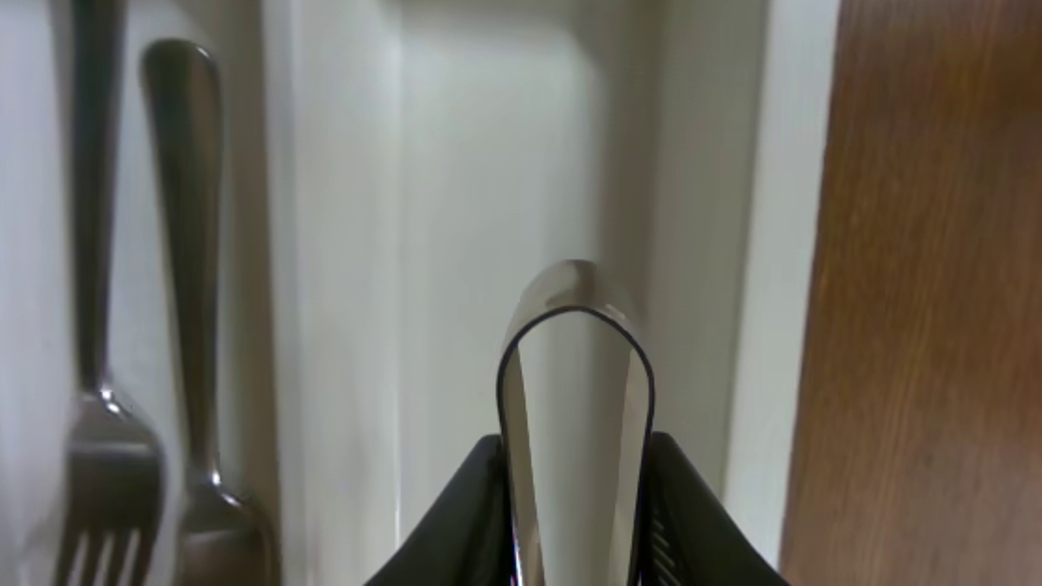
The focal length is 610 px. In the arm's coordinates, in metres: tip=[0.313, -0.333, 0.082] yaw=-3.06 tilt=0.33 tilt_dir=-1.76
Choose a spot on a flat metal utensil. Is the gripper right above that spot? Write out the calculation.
Flat metal utensil: pixel (571, 409)
Spot straight below the gripper: (553, 330)
Offset right in the image ≈ 0.006 m
Offset up in the image ≈ -0.026 m
Image right, in the arm's axes = (cos(yaw), sin(yaw)) = (cos(-3.06), sin(-3.06)) = (-0.997, -0.082)
Image up, in the arm's axes = (-sin(yaw), cos(yaw)) = (0.082, -0.997)
Move = offset right * image right + offset up * image up = 0.006 * (-0.997, -0.082) + (-0.026) * (0.082, -0.997) = (-0.008, 0.025) m
Target = tip + move = (0.313, -0.333) + (-0.008, 0.025) = (0.305, -0.308) m
Distance to move = sqrt((-0.008)^2 + 0.025^2) = 0.026 m
Lined up (within 0.02 m)? 0.026 >= 0.02, so no
